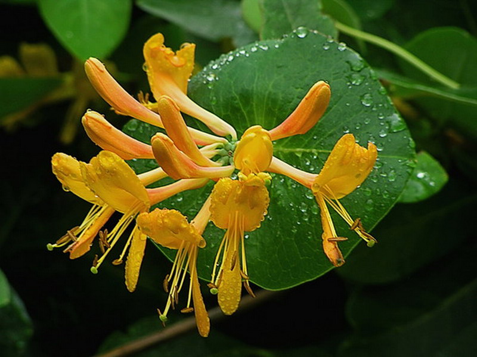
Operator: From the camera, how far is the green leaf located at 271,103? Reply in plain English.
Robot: 7.3 in from the camera.
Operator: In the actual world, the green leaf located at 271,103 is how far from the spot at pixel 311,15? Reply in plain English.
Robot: I'd say 1.2 in.
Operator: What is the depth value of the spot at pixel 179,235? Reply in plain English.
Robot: I'd say 6.2 in.
